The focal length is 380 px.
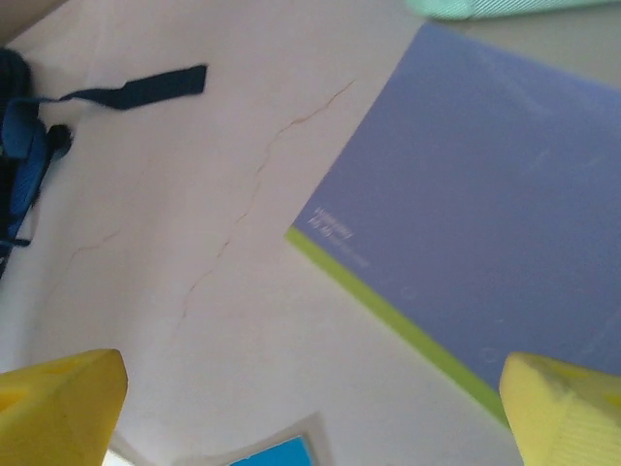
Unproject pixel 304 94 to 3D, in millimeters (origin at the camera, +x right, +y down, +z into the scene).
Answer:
(-3, -92, 253)

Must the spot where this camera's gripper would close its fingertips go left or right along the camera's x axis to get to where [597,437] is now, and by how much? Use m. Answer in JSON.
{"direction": "right", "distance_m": 0.048}

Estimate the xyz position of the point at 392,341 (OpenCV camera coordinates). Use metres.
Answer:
(0.045, 0.058, 0.205)

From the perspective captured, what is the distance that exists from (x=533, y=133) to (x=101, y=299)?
34.3 centimetres

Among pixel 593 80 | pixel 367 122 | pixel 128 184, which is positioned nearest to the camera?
pixel 593 80

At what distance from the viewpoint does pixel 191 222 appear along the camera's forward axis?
289 mm

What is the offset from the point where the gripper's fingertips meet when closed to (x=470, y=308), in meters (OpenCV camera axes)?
(0.078, 0.003, 0.092)

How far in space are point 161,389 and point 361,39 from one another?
0.28 metres

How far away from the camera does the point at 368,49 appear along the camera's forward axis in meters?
0.23

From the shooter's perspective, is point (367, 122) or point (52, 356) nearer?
point (367, 122)

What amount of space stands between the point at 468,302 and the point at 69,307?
347 mm

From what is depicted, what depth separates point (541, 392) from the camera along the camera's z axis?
79 millimetres

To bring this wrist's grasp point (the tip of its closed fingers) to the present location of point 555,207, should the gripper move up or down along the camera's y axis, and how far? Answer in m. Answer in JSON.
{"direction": "up", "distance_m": 0.045}

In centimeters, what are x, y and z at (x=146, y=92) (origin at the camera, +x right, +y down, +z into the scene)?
(-14.4, -12.4, 33.6)

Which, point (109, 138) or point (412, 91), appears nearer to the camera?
point (412, 91)

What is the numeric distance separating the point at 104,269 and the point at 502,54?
1.104 ft

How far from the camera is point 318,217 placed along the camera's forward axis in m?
0.23

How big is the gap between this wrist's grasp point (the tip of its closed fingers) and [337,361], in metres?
0.13

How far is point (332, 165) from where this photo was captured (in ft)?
0.77

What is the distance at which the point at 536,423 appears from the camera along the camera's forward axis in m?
0.08

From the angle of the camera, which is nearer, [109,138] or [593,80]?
[593,80]

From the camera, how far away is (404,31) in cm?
22.4

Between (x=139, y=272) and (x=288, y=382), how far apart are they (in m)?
0.16

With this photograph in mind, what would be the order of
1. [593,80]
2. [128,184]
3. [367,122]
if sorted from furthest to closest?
[128,184], [367,122], [593,80]

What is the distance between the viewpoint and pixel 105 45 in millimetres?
380

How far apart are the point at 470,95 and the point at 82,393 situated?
0.677ft

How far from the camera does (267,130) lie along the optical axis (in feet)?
0.87
